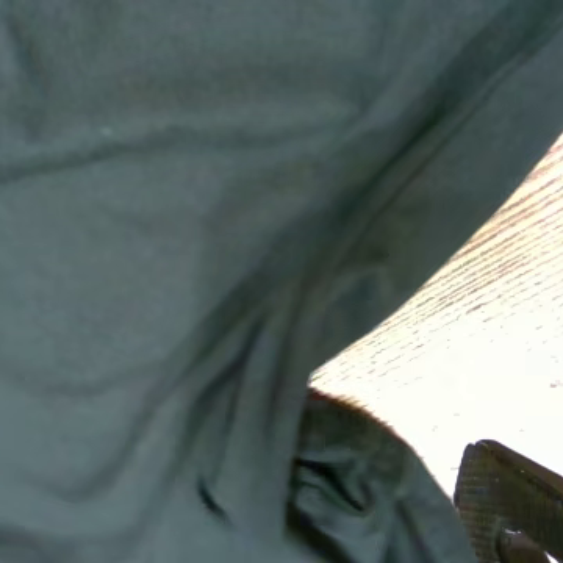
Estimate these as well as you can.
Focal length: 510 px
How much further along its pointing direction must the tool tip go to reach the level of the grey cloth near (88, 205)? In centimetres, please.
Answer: The grey cloth near (88, 205): 13.2 centimetres.
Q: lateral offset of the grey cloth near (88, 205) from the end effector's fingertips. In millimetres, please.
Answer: About 56 millimetres left.
